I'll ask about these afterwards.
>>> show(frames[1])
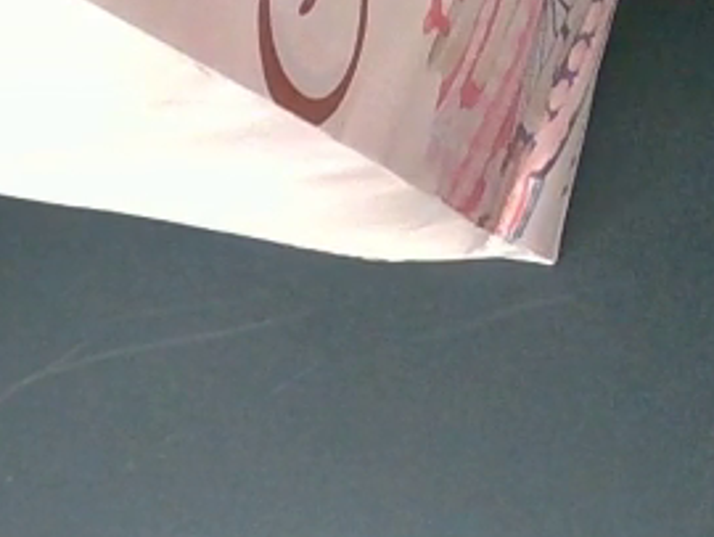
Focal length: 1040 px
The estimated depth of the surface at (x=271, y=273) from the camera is 314 millimetres.
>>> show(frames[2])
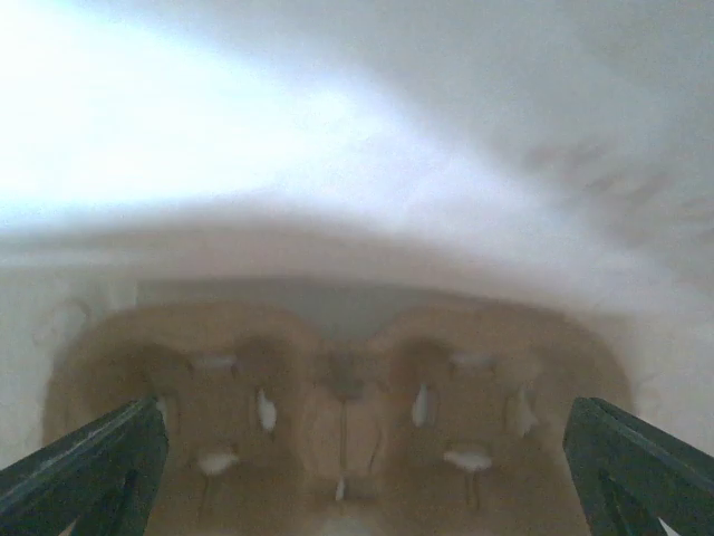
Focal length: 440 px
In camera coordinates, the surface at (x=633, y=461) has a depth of 72 millimetres.
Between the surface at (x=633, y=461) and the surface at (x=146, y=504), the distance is 91 millimetres.
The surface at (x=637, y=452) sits 70 millimetres from the camera.
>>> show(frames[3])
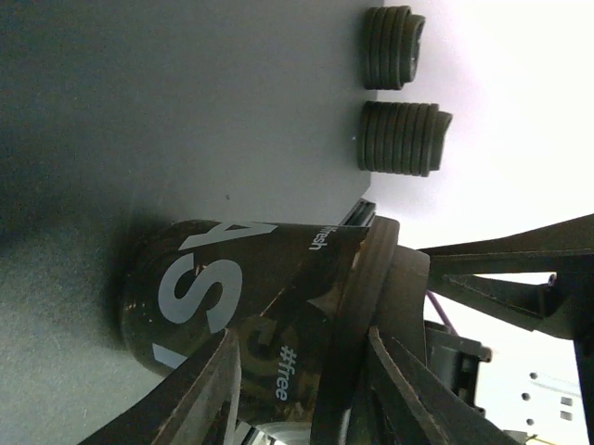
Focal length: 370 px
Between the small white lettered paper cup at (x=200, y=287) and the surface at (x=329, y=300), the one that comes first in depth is the surface at (x=329, y=300).
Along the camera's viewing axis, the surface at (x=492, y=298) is 149 millimetres out.
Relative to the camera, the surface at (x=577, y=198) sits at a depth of 512 millimetres.
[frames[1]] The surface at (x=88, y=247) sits 339 millimetres from the camera.
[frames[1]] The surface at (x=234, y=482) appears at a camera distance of 312 millimetres.
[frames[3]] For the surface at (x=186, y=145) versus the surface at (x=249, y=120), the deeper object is the surface at (x=249, y=120).
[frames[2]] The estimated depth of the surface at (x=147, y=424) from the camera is 88 millimetres.
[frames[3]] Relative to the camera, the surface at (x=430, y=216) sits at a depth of 604 millimetres.
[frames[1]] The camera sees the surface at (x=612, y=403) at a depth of 276 millimetres.
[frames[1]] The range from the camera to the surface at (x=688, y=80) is 278 millimetres.
